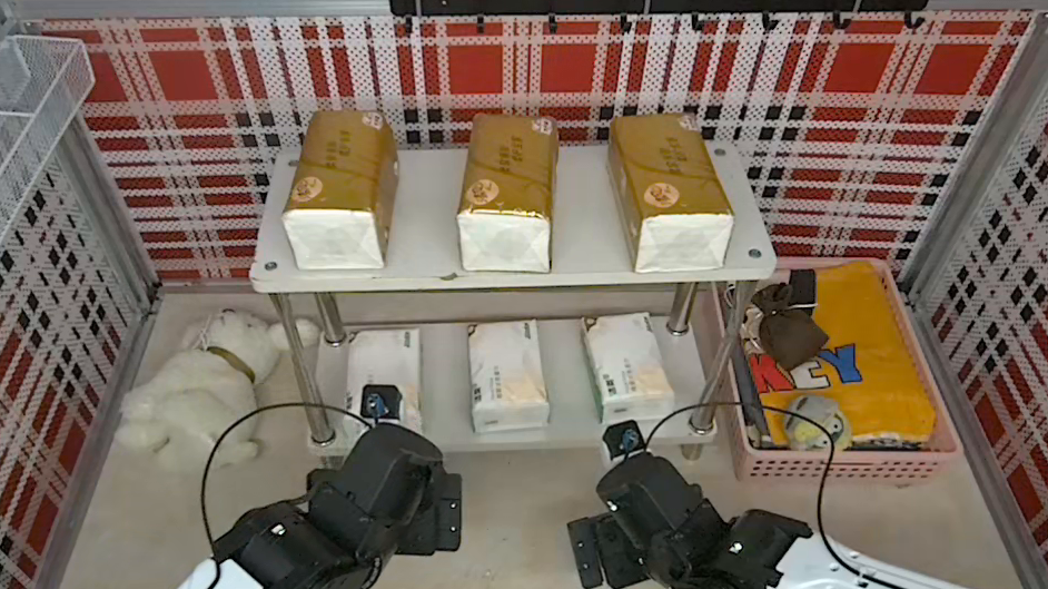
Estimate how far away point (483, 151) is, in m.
0.78
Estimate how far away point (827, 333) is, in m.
1.07
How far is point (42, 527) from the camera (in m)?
1.03
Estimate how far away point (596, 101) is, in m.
1.06
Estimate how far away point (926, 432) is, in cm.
99.0
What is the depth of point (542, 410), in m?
0.96
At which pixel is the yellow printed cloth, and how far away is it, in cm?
(868, 363), 103.4 cm
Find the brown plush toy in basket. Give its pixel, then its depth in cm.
(790, 335), 104.4 cm
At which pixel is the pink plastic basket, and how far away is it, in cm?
(828, 380), 102.3 cm
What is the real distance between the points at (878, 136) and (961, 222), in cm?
18.1
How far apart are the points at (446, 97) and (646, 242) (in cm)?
44.4
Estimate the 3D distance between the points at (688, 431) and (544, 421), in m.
0.18
